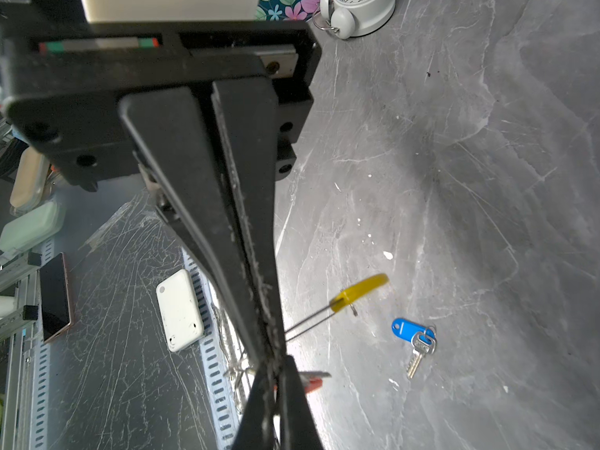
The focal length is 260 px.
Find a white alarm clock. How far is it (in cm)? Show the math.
Pixel: (355, 12)
Edges: (321, 15), (391, 15)
Span in the image = 391 − 321 = 70 px
Actual span ≈ 12.7 cm
Depth = focal length × actual span / span in the image = 260 × 12.7 / 70 = 47.2 cm
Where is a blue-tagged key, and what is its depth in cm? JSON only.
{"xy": [404, 328], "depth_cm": 33.5}
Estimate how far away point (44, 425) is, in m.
0.483
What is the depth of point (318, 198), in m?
0.433
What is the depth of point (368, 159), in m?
0.424
